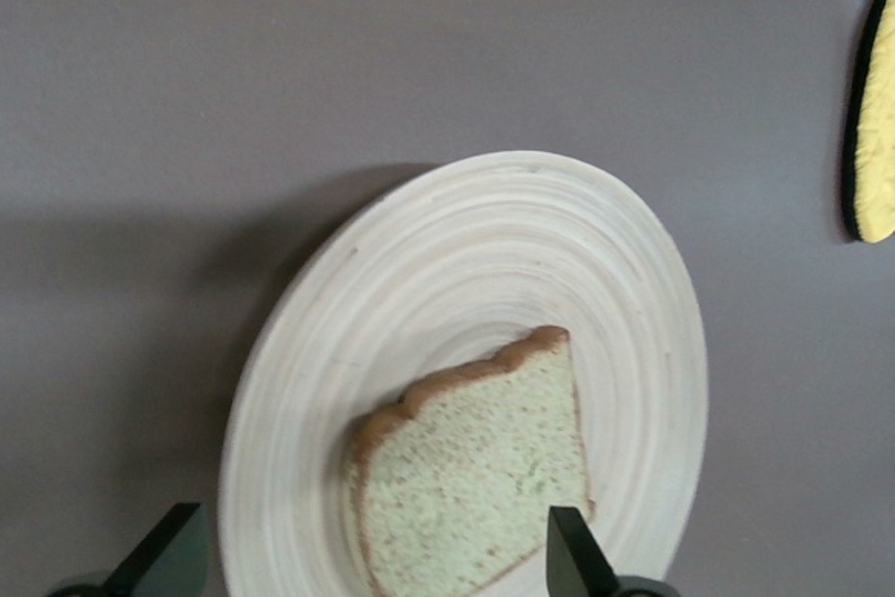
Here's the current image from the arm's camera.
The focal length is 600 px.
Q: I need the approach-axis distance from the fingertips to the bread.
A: Still 129 millimeters.
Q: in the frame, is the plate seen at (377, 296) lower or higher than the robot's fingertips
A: In the frame, the plate seen at (377, 296) appears higher than the robot's fingertips.
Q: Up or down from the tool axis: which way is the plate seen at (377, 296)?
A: Go up.
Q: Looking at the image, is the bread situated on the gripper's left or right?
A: From what I can see, right.
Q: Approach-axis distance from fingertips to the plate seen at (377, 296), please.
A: Estimated 101 millimeters.
